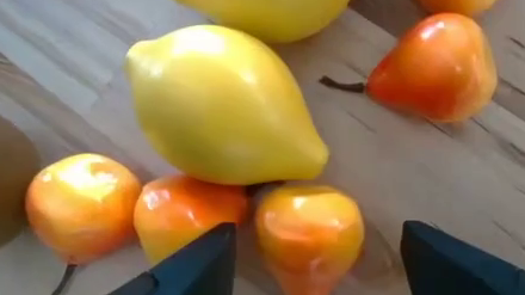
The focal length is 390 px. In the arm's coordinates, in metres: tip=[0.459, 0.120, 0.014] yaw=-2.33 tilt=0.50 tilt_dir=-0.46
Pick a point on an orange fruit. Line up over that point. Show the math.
Orange fruit: at (308, 238)
Going straight down, the gripper lands at: (327, 234)
Error right in the picture ≈ -0.005 m
Error up in the picture ≈ -0.001 m
Picture right, in the arm's axes = (cos(yaw), sin(yaw)) = (cos(-2.33), sin(-2.33)) = (-0.688, -0.725)
Picture up, in the arm's axes = (-sin(yaw), cos(yaw)) = (0.725, -0.688)
Move = error right × picture right + error up × picture up = -0.005 × (-0.688, -0.725) + (-0.001) × (0.725, -0.688) = (0.003, 0.004) m
Goal = tip + move = (0.459, 0.120) + (0.003, 0.004) = (0.462, 0.124) m
Distance to move = √(0.003² + 0.004²) = 0.005 m
Lined up to begin with (within 0.02 m)? 0.005 < 0.02, so yes
